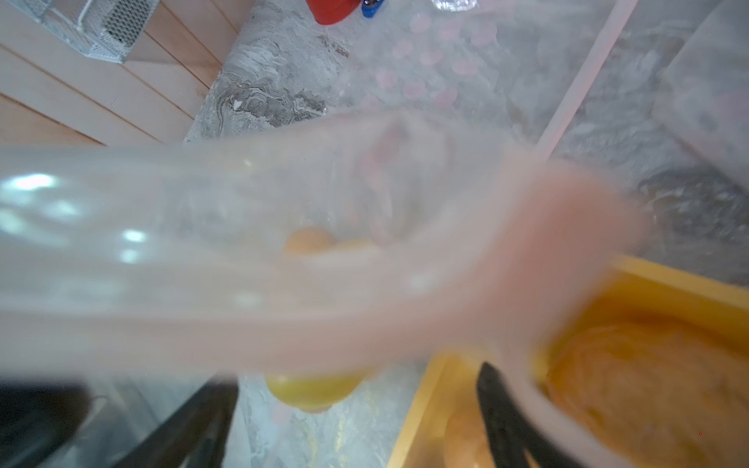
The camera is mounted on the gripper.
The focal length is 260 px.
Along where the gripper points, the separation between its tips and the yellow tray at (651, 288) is 4 centimeters.
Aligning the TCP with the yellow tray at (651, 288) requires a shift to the right.
